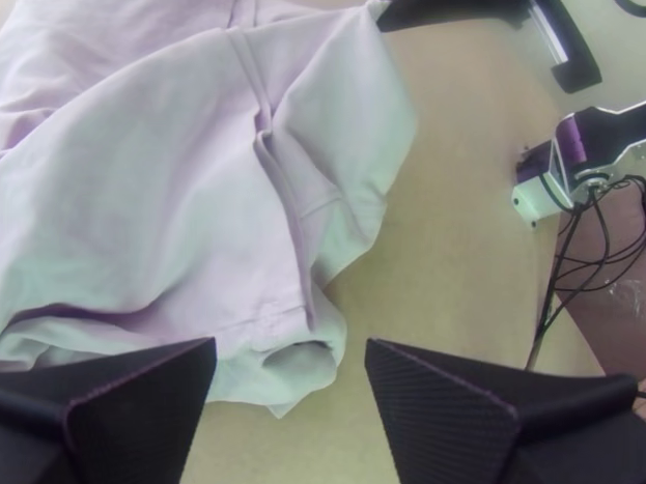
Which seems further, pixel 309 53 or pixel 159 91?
pixel 309 53

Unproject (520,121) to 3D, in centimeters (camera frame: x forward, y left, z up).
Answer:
(42.6, -27.8, 16.8)

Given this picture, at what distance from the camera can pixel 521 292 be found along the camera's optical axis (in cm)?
34.5

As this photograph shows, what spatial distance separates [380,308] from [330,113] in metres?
0.150

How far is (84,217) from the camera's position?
0.471ft

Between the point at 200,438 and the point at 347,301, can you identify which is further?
the point at 347,301

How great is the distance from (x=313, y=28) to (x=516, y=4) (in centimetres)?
11.1

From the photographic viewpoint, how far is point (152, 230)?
0.167 metres

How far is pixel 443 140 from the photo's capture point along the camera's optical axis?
0.341 m

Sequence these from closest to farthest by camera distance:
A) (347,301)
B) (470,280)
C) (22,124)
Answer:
(22,124)
(347,301)
(470,280)

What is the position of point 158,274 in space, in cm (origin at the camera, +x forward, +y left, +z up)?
(17.1, 8.5, -1.6)

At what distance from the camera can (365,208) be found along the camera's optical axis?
0.703 ft

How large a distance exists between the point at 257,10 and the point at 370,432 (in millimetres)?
341

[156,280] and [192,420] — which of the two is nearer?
[192,420]

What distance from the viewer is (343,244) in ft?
0.700

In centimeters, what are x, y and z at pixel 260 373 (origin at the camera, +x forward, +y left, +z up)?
(18.7, 3.4, -7.3)

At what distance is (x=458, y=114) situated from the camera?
36.4 cm

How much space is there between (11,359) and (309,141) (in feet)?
0.673

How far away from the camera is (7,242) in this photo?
0.122m

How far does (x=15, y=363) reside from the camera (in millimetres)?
131

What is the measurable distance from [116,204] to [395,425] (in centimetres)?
15.5

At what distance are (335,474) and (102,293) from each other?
0.203 meters

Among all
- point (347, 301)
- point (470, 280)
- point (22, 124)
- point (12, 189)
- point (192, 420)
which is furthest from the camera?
point (470, 280)
